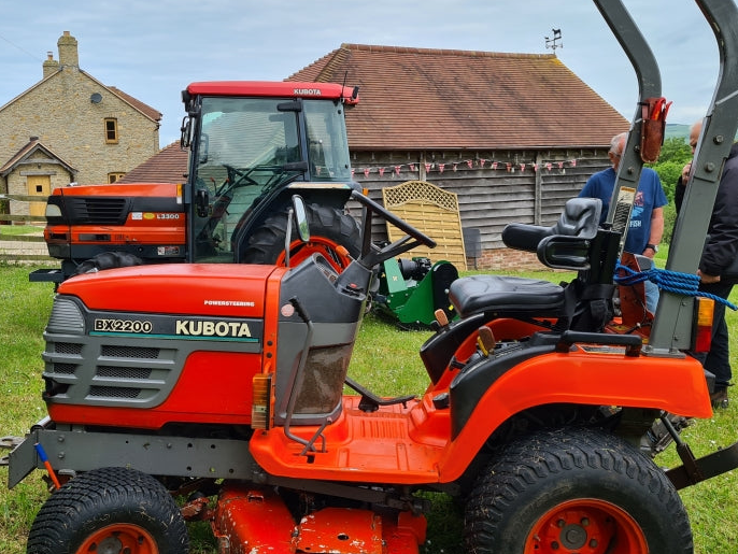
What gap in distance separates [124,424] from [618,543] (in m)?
1.89

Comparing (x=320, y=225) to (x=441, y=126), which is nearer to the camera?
(x=320, y=225)

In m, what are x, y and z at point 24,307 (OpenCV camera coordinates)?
(-4.04, 0.35, 8.31)

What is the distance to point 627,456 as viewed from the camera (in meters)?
2.49

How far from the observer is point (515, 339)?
3.22 m

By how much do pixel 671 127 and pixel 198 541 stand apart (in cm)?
256

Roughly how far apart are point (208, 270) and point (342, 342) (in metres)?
0.62

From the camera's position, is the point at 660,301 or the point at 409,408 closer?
the point at 660,301

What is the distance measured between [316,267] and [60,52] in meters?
34.2

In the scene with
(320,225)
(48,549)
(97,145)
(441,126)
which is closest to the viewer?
(48,549)

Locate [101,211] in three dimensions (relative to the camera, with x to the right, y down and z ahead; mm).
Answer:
(-2744, -672, 7319)

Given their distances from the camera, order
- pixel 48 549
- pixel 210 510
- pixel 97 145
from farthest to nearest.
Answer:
pixel 97 145 → pixel 210 510 → pixel 48 549

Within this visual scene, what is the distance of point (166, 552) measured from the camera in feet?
8.35

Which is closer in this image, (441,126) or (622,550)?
(622,550)

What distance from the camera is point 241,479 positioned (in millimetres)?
2806

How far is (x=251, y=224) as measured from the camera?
6630mm

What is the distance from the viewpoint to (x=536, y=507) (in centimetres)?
245

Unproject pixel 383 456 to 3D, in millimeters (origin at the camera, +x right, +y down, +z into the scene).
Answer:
(54, 683, 2723)

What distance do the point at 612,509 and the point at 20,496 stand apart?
8.86 feet

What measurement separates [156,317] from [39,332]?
4973 millimetres

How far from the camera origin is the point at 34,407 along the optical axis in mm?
4685

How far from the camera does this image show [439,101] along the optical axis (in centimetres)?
1602

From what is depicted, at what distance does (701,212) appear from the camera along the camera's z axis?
2.51 m
